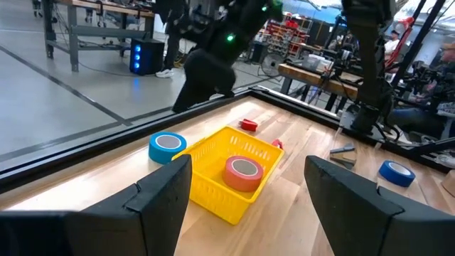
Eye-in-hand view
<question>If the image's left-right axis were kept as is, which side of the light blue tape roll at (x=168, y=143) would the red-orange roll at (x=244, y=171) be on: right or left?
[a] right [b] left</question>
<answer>[a]</answer>
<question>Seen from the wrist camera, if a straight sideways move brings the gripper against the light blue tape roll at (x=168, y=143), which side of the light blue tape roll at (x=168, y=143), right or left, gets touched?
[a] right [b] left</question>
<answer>[a]</answer>
